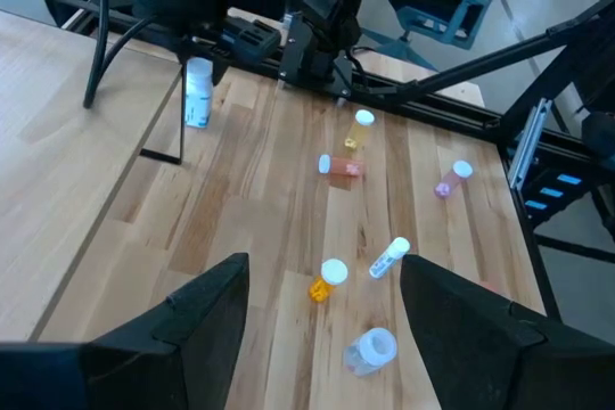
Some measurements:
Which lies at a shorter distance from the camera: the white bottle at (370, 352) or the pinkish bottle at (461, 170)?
the white bottle
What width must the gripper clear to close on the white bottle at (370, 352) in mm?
31 millimeters
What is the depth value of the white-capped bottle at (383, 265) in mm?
433 millimeters
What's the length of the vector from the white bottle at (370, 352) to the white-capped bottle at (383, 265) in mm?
117 millimeters
